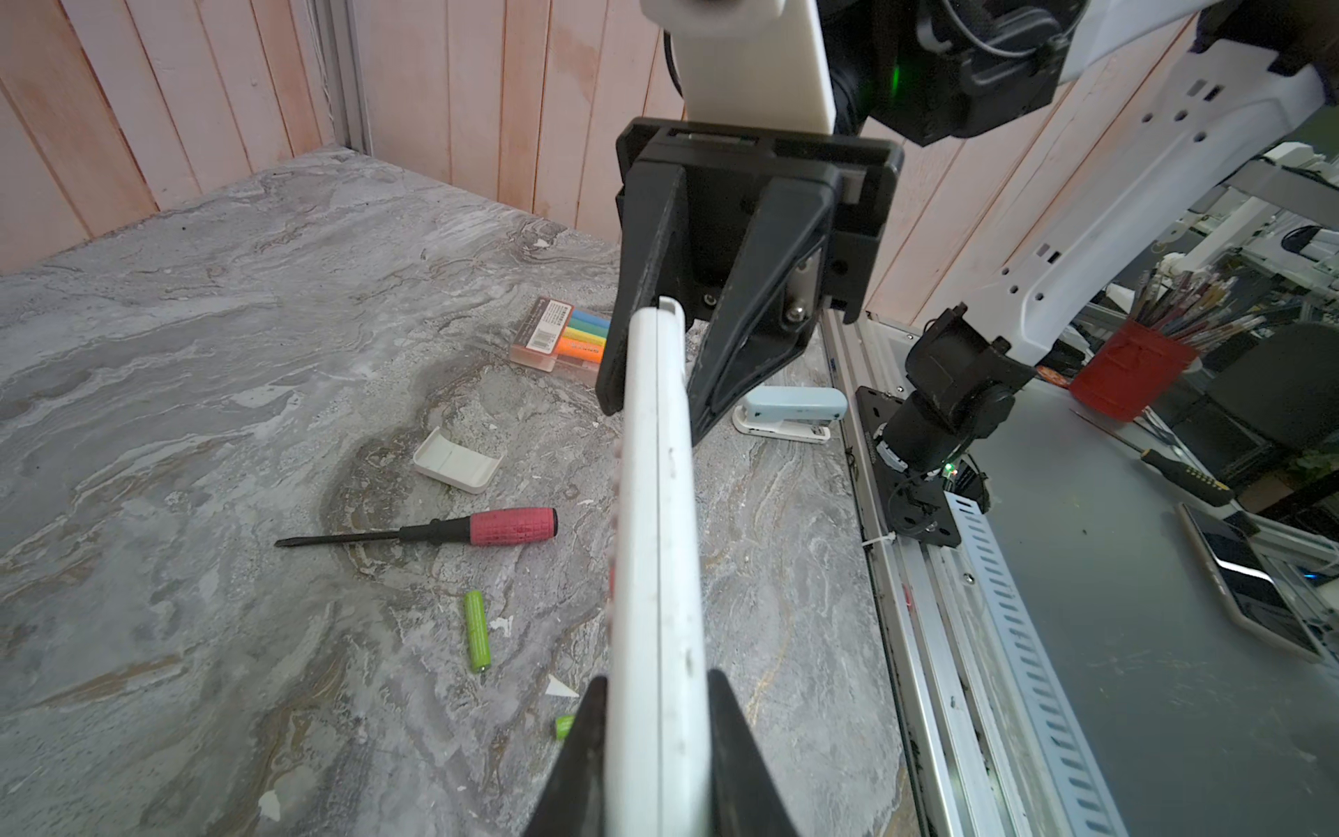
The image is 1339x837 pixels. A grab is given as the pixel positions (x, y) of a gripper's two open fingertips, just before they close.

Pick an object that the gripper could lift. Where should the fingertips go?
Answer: [[444, 561], [447, 510]]

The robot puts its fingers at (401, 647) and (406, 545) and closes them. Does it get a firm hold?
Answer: No

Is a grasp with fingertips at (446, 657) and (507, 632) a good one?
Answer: Yes

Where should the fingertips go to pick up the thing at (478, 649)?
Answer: [[446, 641], [505, 626]]

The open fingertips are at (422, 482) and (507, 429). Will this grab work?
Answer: No

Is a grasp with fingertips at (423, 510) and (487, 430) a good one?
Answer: No

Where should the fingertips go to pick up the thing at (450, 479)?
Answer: [[409, 444], [506, 490]]

